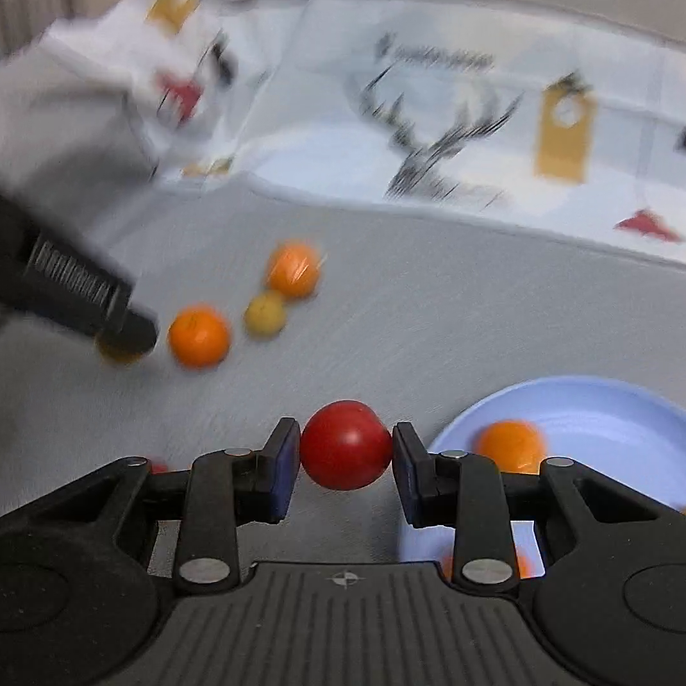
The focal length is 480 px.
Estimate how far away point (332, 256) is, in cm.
37.6
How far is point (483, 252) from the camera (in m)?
0.38
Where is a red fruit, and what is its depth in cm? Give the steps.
Pixel: (347, 444)
Endpoints: (346, 401), (346, 490)
Apparent span = 490 - 401 = 89 px
Actual span: about 2.7 cm
Depth = focal length * actual span / apparent span = 480 * 2.7 / 89 = 14.6 cm
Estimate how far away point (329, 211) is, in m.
0.43
